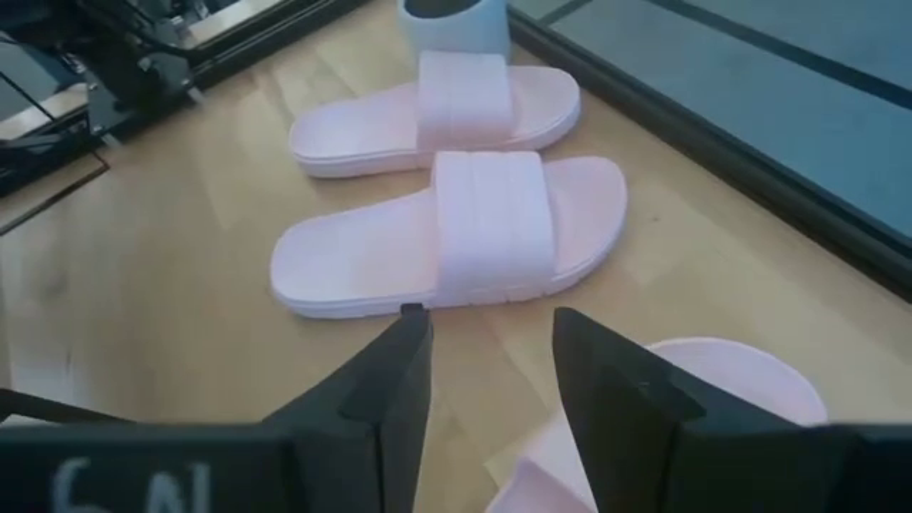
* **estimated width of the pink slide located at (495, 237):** 10.1 cm
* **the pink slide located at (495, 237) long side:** 24.6 cm
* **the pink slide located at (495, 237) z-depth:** 27.7 cm
